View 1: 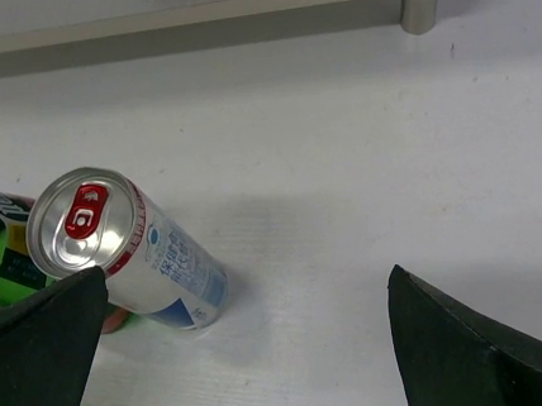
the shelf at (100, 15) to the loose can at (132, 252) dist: 0.221 metres
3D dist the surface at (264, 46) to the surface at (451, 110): 0.150 metres
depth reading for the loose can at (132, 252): 0.202 metres
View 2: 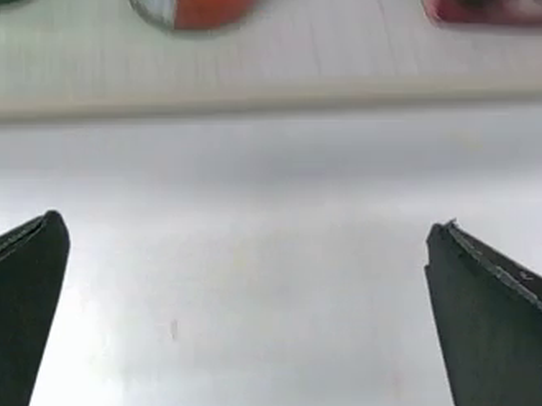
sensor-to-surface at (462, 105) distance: 0.355 metres
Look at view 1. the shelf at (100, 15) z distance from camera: 0.350 metres
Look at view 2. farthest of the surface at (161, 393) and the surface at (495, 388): The surface at (161, 393)
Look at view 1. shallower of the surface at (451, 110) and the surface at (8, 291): The surface at (8, 291)
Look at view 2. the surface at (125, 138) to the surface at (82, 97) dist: 0.061 metres
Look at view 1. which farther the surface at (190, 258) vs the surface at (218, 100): The surface at (218, 100)
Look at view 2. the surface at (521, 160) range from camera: 0.350 metres
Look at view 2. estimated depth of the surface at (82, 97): 0.255 metres
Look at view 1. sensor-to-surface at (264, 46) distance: 0.391 metres
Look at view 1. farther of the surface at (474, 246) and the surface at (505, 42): The surface at (505, 42)
